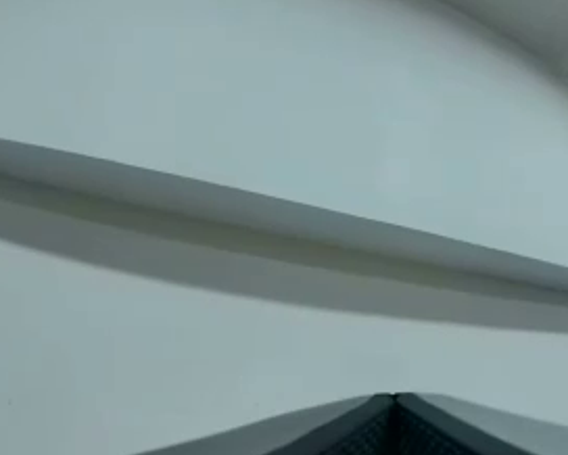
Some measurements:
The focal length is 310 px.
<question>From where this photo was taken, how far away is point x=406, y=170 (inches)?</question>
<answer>roughly 27.4 in</answer>
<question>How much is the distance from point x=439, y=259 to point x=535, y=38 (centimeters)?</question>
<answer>roughly 172.2 cm</answer>
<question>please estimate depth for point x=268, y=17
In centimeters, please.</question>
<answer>roughly 92.9 cm</answer>
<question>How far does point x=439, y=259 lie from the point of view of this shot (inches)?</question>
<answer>roughly 28.1 in</answer>
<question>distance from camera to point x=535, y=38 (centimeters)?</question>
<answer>roughly 130.3 cm</answer>
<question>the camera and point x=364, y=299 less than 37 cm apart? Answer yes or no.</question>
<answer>no</answer>
